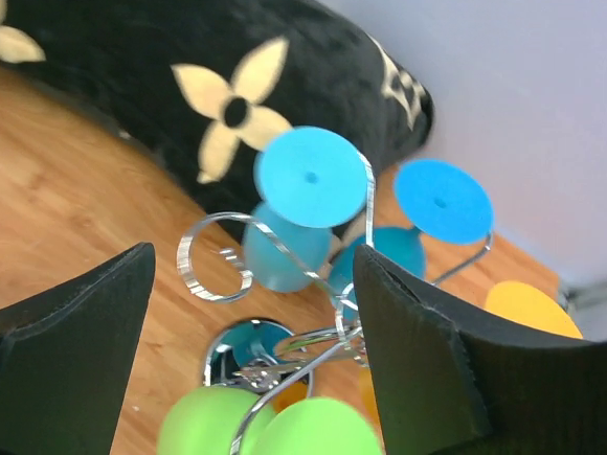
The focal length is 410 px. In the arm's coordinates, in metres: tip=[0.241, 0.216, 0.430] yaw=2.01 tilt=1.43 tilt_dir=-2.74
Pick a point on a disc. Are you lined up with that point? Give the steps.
Disc: pixel (311, 172)
Where the gripper would land if it went straight down: (176, 394)
Offset right in the picture ≈ 0.055 m
Offset up in the picture ≈ 0.101 m
Picture right, in the arm's axes = (cos(yaw), sin(yaw)) = (cos(2.01), sin(2.01)) = (-0.425, 0.905)
Picture up, in the arm's axes = (-sin(yaw), cos(yaw)) = (-0.905, -0.425)
Move = offset right × picture right + offset up × picture up = 0.055 × (-0.425, 0.905) + 0.101 × (-0.905, -0.425) = (-0.115, 0.007) m
Target = tip + move = (0.241, 0.216) + (-0.115, 0.007) = (0.126, 0.223) m
Length of the move = √((-0.115)² + 0.007²) = 0.115 m
Lined up (within 0.02 m)? 0.115 ≥ 0.02, so no
